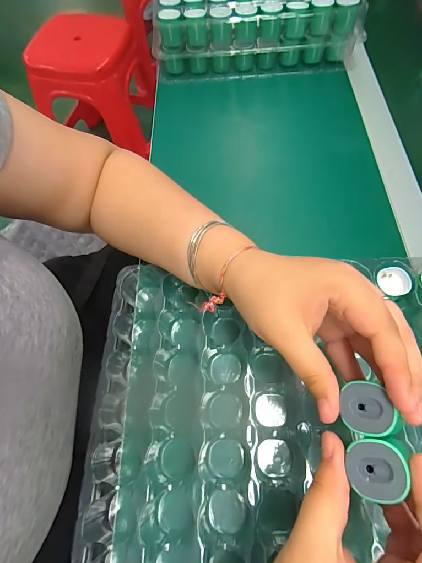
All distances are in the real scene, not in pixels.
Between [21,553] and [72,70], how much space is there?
1133mm

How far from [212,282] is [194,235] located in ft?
0.139

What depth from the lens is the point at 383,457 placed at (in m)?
0.166

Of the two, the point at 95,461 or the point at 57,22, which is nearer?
the point at 95,461

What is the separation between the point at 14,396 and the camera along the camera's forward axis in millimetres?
217

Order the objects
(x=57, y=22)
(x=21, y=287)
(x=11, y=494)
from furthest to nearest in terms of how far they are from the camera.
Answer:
(x=57, y=22)
(x=21, y=287)
(x=11, y=494)

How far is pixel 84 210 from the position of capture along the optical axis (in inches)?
12.50

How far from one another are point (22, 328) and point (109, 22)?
1.145m

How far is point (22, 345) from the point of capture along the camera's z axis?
228 millimetres

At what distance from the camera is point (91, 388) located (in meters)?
0.460

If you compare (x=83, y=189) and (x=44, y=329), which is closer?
(x=44, y=329)

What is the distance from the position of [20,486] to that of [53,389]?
57 millimetres

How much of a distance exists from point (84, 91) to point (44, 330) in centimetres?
98.9

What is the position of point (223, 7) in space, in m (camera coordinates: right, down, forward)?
(0.019, -0.388, 0.420)

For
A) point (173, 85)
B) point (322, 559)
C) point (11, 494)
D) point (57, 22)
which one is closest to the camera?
point (322, 559)

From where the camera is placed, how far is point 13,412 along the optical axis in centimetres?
21.5

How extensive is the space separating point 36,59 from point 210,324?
3.434ft

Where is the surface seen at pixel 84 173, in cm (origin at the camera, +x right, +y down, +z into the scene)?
(-11.8, -10.3, 29.8)

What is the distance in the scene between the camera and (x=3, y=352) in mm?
216

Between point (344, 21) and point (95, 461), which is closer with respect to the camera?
point (95, 461)

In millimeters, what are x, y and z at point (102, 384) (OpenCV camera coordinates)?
(-90, 84, 280)

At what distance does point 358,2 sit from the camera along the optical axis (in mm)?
391

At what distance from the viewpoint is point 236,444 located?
28.6cm
